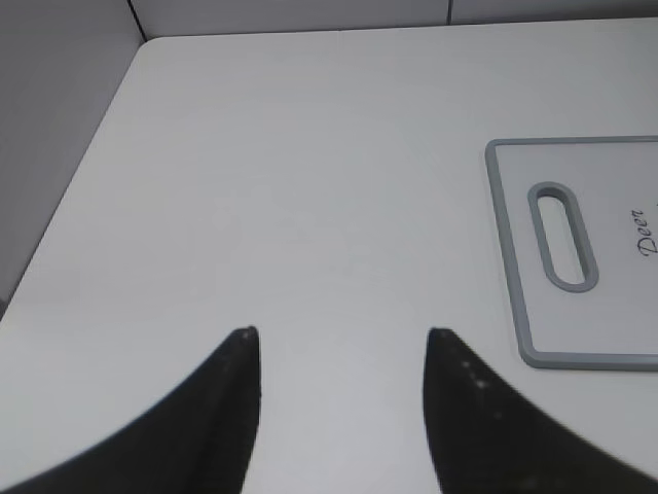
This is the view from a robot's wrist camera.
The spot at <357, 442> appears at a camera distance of 34cm.
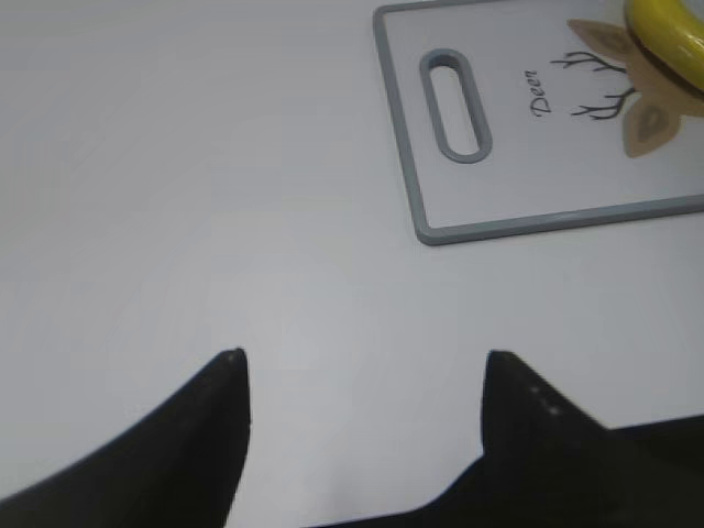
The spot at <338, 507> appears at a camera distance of 29cm.
